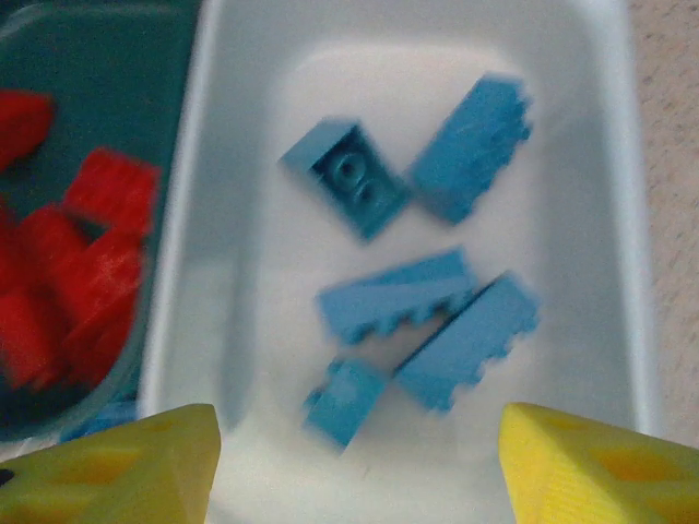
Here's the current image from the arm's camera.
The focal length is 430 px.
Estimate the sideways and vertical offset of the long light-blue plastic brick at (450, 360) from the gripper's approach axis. The alignment correction needed for the long light-blue plastic brick at (450, 360) in the gripper's frame is 3.7 centimetres right and 3.4 centimetres down.
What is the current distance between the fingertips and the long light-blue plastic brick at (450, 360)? The separation between the fingertips and the long light-blue plastic brick at (450, 360) measures 8.2 centimetres.
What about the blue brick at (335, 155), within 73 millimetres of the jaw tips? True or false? false
